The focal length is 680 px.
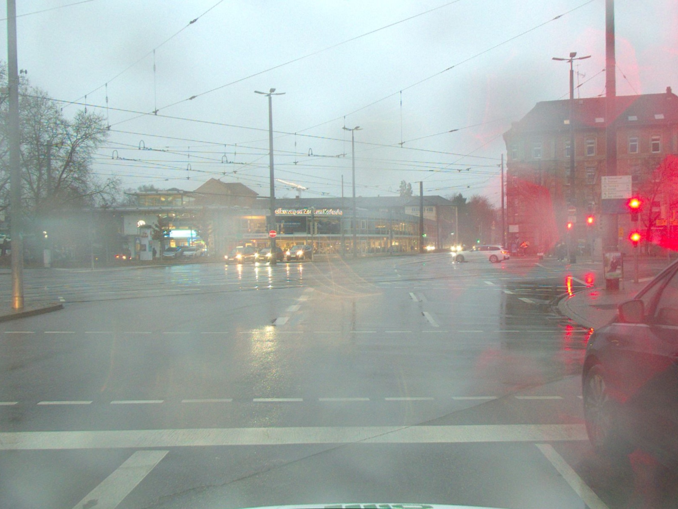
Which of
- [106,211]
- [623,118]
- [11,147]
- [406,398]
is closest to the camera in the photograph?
[406,398]

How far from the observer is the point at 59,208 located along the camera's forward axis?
7911cm

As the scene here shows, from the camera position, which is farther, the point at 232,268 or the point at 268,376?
the point at 232,268

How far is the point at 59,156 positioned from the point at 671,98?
229ft

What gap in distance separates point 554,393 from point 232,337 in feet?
20.5

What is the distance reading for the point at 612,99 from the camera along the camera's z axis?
1028 centimetres

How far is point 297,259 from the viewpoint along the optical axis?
5721cm

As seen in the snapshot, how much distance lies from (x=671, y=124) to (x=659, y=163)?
56 centimetres

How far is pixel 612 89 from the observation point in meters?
10.2

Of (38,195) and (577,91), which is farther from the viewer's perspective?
(38,195)

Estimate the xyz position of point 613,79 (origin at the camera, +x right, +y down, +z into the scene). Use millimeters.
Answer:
(4063, -2474, 10094)

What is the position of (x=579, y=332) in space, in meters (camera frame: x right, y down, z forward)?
(17.05, 5.27, 48.47)

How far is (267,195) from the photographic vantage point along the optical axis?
5689cm

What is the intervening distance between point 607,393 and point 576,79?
6492 mm

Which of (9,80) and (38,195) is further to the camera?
(38,195)

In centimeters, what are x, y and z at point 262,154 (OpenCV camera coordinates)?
(-629, -789, 5644)

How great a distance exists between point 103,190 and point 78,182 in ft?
18.7

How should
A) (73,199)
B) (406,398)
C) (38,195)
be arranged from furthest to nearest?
(38,195) > (73,199) > (406,398)

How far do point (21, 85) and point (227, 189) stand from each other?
1590 inches

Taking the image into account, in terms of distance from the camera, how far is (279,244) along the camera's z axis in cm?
5710

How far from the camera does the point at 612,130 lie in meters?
10.2

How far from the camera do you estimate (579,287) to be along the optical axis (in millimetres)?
48678

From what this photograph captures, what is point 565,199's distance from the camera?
160ft
